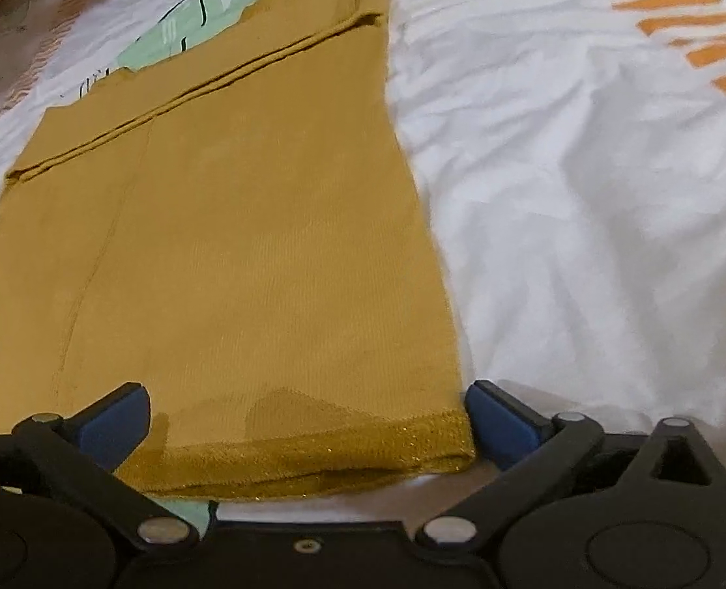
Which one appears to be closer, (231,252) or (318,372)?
(318,372)

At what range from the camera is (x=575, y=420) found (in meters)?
0.089

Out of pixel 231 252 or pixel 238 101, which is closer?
pixel 231 252

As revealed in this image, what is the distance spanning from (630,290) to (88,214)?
31.2 cm

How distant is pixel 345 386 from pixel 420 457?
0.111 ft

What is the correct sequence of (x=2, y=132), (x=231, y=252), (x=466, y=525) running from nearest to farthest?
1. (x=466, y=525)
2. (x=231, y=252)
3. (x=2, y=132)

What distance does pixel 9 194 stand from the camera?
37.1 centimetres

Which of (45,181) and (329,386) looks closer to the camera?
(329,386)

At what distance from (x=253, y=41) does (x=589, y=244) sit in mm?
327

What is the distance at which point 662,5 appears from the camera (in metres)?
0.232

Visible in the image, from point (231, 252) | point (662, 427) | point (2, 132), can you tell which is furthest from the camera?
point (2, 132)

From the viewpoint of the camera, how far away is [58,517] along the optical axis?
0.168 feet

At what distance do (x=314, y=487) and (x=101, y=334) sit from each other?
137 millimetres

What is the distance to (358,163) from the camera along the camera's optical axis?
0.214 meters

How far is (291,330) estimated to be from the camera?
0.556 ft

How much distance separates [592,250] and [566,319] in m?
0.028

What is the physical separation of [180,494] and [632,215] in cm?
17.9

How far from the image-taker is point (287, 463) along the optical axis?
0.137m

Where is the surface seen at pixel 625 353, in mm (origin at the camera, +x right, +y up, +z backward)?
(75, -17, -124)

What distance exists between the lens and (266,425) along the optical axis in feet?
0.483

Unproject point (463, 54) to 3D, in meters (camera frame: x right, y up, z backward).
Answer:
(0.062, 0.140, -0.259)

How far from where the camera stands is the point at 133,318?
0.206 m

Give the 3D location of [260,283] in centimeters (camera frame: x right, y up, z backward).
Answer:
(-4.0, 0.4, -19.0)
